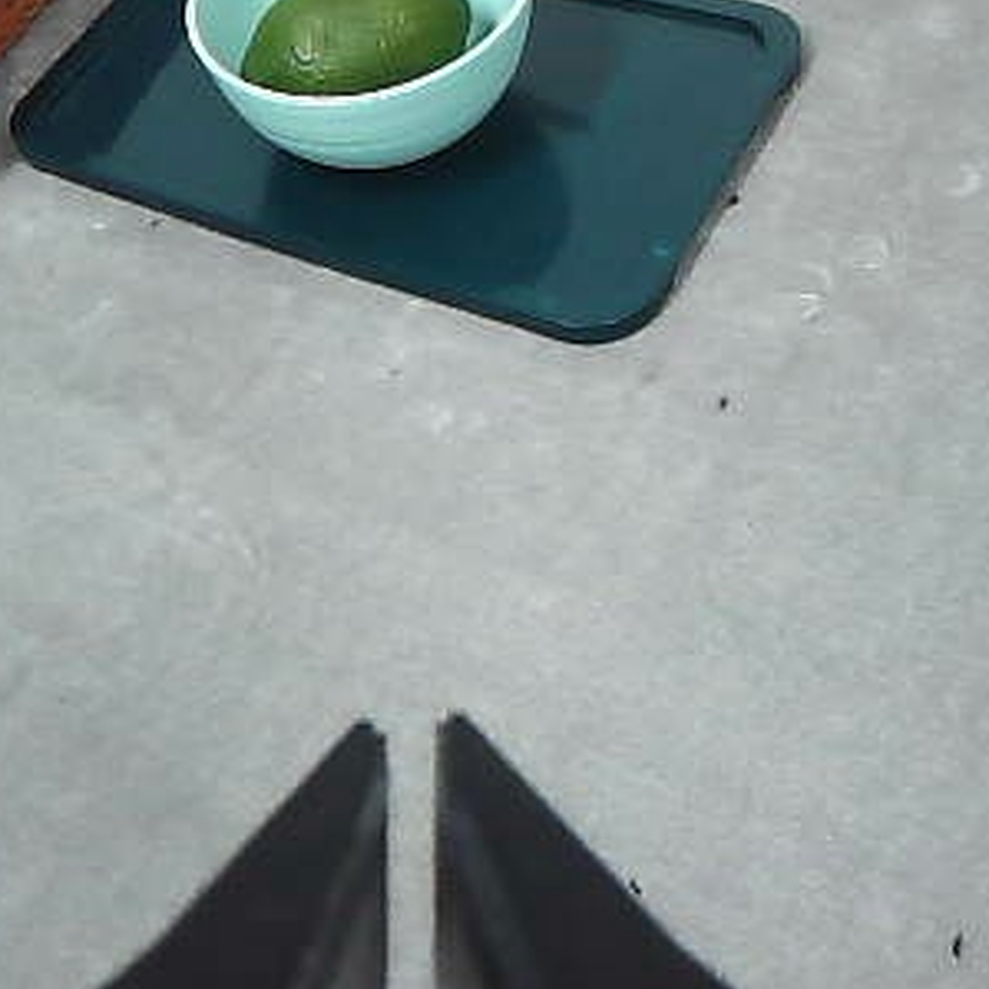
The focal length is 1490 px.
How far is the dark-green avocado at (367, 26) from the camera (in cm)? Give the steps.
Real size ~ 7.3 cm
Edges: (259, 26), (471, 26)
Size in pixels = 471 - 259 = 212 px
Depth = focal length * real size / size in pixels = 1490 * 7.3 / 212 = 51.3 cm
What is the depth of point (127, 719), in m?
0.42
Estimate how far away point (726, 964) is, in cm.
35.3
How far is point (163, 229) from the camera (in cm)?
53.4
